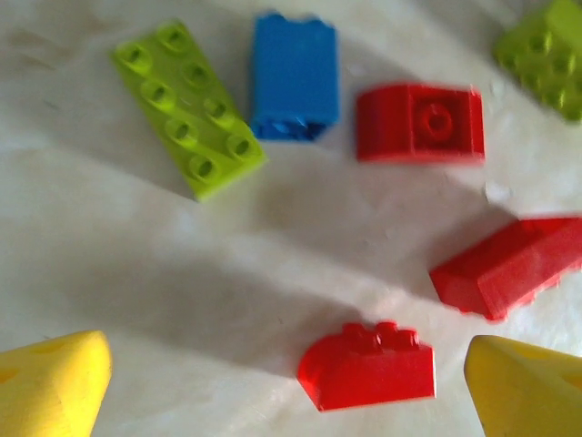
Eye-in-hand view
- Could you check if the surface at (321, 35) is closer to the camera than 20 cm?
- Yes
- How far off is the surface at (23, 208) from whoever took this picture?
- 13.8 cm
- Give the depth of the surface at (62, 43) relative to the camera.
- 14.5 cm
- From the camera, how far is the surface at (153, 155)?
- 15.0 cm
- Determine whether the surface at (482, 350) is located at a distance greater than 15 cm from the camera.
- No
